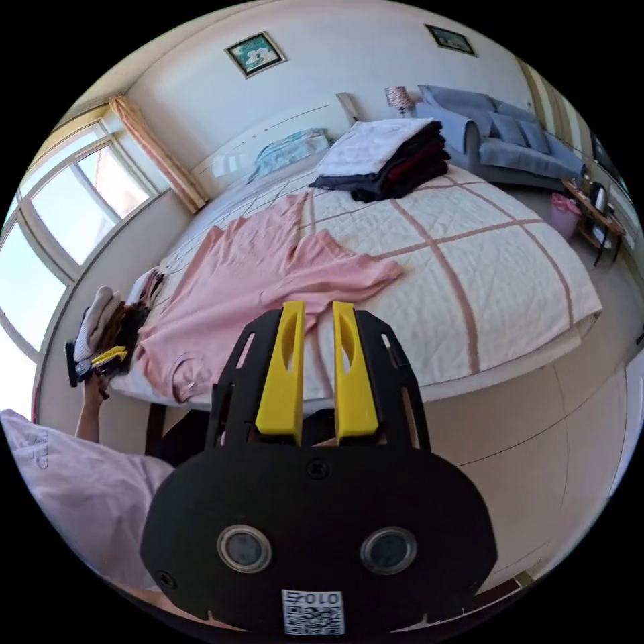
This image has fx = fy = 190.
* **the spot at pixel 198,376 depth (from camera) (cm):** 35.5
* **camera depth of the spot at pixel 172,274 (cm):** 80.3
* **the spot at pixel 229,261 compared to the spot at pixel 323,329, nearer:** spot at pixel 323,329
